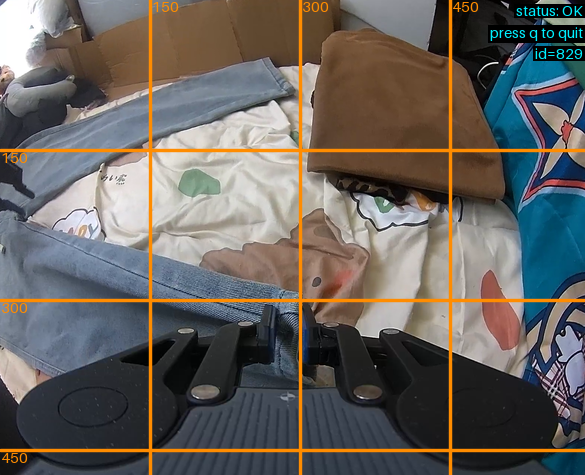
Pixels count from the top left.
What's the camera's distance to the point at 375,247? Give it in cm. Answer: 30.9
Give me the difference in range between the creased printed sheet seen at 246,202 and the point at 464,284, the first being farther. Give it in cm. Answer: 7.5
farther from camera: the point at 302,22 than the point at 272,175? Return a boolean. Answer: True
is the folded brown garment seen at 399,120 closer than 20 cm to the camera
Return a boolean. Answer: False
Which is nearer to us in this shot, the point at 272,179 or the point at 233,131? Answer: point at 272,179
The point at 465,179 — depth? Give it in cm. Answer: 30.0
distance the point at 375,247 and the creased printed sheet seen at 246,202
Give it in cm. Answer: 16.6
